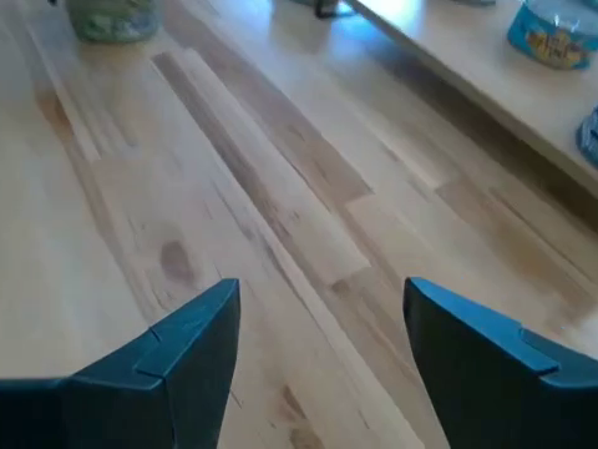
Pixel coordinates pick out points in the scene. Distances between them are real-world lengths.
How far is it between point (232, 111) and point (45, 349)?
0.223m

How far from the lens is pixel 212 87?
35.7 cm

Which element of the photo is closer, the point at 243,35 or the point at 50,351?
the point at 50,351

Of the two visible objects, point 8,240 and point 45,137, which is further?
point 45,137

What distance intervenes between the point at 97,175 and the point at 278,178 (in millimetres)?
127

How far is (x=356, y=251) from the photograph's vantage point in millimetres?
270

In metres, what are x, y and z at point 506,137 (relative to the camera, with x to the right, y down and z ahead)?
(0.190, -0.080, 0.374)

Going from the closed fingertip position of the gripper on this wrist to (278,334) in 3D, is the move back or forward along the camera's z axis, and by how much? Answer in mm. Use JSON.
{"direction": "forward", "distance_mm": 116}

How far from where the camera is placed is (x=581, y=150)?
11.80 inches

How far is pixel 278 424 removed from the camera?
19.8 centimetres

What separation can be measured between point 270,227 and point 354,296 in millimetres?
71

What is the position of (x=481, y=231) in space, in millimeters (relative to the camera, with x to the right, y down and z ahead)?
(133, 5, 298)

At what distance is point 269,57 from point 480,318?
0.375 meters

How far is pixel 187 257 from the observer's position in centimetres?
24.7

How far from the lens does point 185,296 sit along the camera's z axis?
0.231m

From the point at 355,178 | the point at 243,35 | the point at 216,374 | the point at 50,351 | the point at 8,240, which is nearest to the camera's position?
the point at 216,374

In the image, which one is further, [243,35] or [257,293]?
[243,35]

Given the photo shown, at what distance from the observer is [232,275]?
245 millimetres

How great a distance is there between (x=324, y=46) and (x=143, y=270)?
31.2 centimetres

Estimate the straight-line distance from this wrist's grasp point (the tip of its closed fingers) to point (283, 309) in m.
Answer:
0.132

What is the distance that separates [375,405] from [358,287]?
0.228ft

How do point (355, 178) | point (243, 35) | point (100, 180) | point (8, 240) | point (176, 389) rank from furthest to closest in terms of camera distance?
1. point (243, 35)
2. point (355, 178)
3. point (100, 180)
4. point (8, 240)
5. point (176, 389)

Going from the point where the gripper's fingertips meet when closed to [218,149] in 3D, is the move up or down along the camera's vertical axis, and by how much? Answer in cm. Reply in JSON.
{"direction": "up", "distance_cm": 7.7}

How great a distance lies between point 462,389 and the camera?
78 millimetres

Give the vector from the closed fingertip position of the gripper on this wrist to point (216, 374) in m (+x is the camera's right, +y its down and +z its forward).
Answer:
(-0.025, 0.012, -0.027)

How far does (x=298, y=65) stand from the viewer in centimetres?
39.9

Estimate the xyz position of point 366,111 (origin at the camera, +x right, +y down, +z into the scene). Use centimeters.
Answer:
(6.1, -10.2, 36.7)
